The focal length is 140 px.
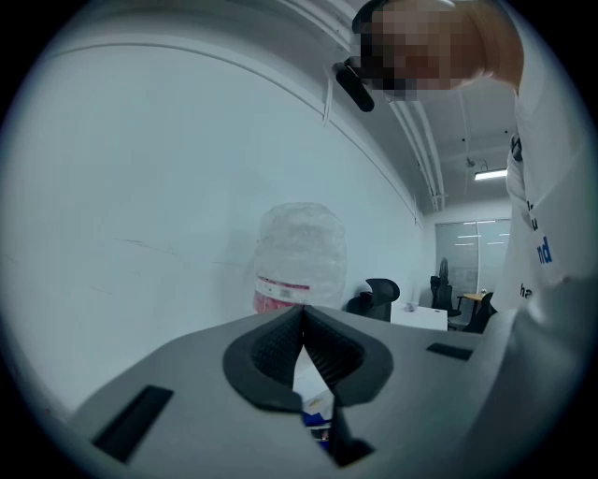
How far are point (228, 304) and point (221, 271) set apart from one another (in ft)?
0.36

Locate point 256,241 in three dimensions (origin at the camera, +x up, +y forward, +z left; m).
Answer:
(-0.015, 0.472, 0.148)

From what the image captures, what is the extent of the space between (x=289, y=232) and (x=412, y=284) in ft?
8.79

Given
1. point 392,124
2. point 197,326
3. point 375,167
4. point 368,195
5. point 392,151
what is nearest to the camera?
point 197,326

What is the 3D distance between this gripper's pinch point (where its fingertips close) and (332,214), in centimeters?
27.1

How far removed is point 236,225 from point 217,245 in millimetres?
88

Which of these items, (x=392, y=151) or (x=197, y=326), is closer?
(x=197, y=326)

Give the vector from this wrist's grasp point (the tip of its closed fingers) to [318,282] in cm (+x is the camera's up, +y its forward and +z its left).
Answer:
(-4.7, 19.6, -3.4)

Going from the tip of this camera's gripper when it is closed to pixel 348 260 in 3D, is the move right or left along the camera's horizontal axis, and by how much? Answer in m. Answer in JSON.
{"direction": "right", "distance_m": 0.275}

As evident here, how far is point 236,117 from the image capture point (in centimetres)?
43.4

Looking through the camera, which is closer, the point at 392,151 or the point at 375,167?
the point at 375,167

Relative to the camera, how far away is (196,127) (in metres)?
0.35

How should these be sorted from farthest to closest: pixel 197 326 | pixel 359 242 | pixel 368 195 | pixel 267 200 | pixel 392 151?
pixel 392 151
pixel 368 195
pixel 359 242
pixel 267 200
pixel 197 326

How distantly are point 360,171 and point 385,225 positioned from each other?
1.830ft

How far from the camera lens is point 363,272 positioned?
2.957 feet

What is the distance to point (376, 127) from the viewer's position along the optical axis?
4.303 feet

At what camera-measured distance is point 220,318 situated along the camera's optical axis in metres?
0.38

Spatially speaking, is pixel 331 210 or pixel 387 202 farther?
pixel 387 202

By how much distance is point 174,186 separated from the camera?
32.4 cm

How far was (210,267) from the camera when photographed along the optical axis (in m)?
0.38

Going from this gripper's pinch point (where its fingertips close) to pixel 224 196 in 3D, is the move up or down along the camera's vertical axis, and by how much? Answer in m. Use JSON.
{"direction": "up", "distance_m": 0.185}

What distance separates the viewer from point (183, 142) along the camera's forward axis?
1.087 ft

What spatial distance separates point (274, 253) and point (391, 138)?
2.22 meters

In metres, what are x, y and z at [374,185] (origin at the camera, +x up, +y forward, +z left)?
(0.443, 1.084, -0.639)

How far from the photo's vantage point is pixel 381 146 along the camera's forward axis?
4.575 feet

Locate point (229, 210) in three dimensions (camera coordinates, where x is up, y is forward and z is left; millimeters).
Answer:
(86, 423, 226)

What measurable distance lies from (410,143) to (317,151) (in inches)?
60.29
